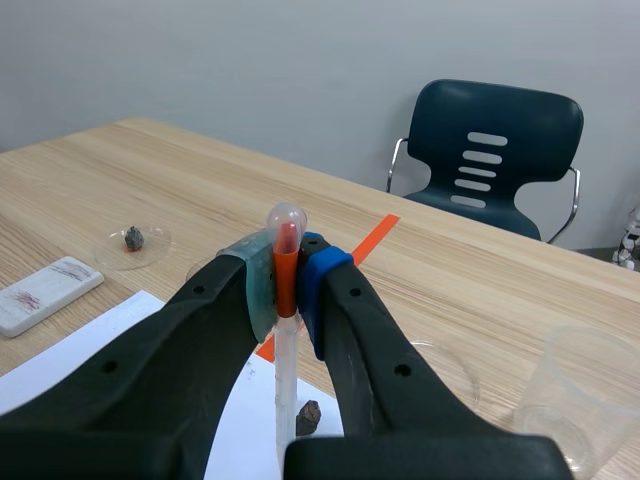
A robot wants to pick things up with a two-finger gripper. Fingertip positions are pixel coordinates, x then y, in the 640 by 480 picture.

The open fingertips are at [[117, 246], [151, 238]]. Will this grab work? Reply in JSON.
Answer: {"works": true}

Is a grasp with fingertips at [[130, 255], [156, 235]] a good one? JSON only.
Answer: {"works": false, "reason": "slips"}

